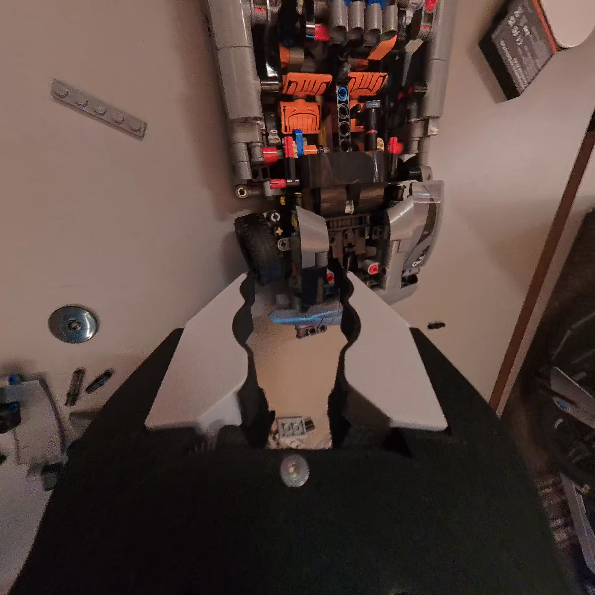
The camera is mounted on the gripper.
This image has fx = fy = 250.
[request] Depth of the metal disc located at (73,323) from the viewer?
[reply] 0.152 m
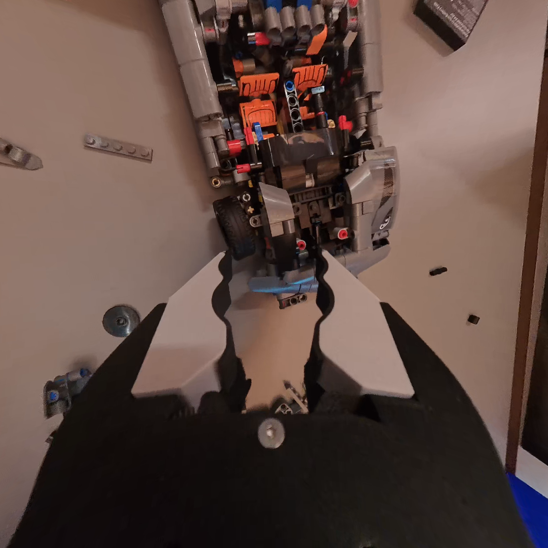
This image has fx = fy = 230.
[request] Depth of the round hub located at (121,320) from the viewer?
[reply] 0.171 m
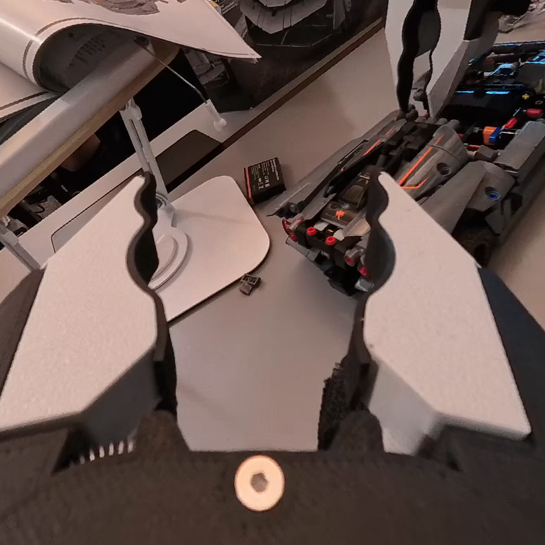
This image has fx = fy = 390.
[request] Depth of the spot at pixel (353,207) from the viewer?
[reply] 0.224 m
